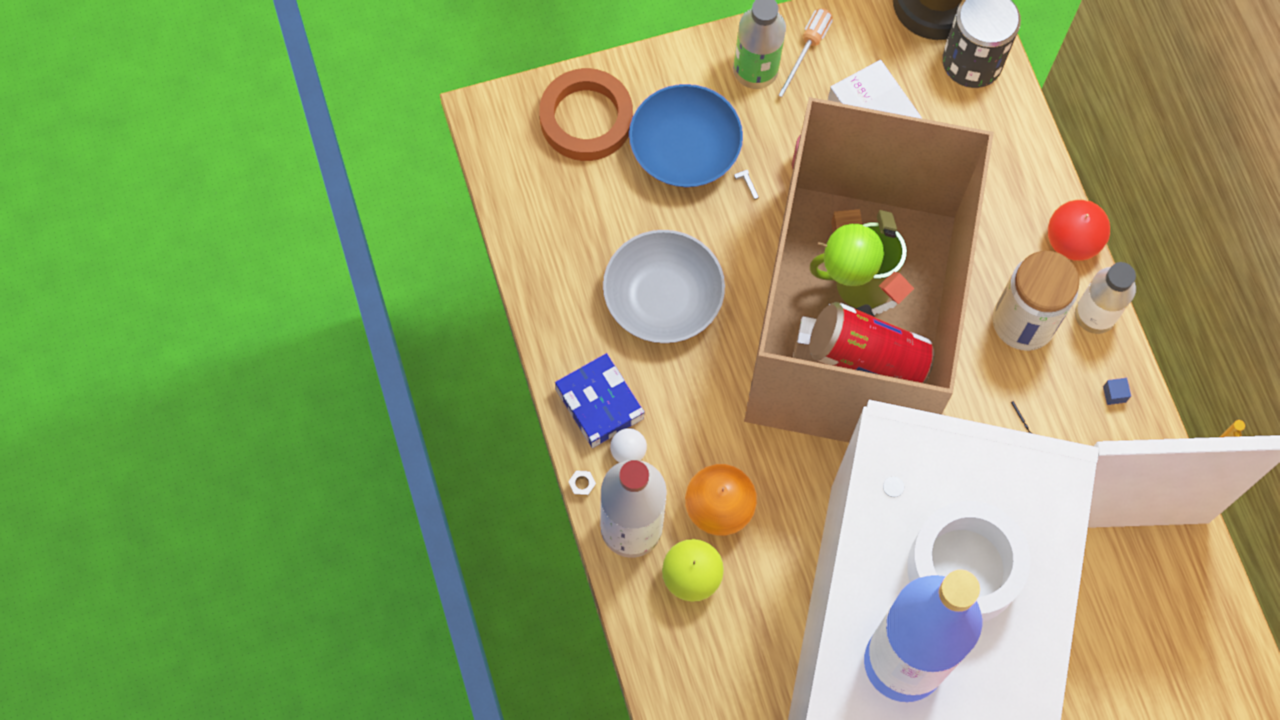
<question>I wonder if the bottle at (924, 635) is further away from the camera than the jar at (1036, 300). (Y/N)</question>
<answer>N.</answer>
<question>Report the point-to-point distance between the jar at (1036, 300) and the bottle at (924, 635). I need it in meters.</question>
<answer>0.61</answer>
<question>For my depth test, please say which of pixel (320, 698) and the can at (869, 345) is the farther object.</question>
<answer>pixel (320, 698)</answer>
<question>What depth would a depth sensor at the camera report for pixel (1111, 514)? I need it in meters.</question>
<answer>2.08</answer>
<question>Work out whether pixel (419, 202) or pixel (771, 418) is the more distant one.</question>
<answer>pixel (419, 202)</answer>
<question>Estimate the distance between the camera and pixel (708, 549). I need it in meters.</question>
<answer>2.06</answer>
<question>Pixel (681, 293) is less than 1 m from camera, true? (Y/N)</question>
<answer>N.</answer>
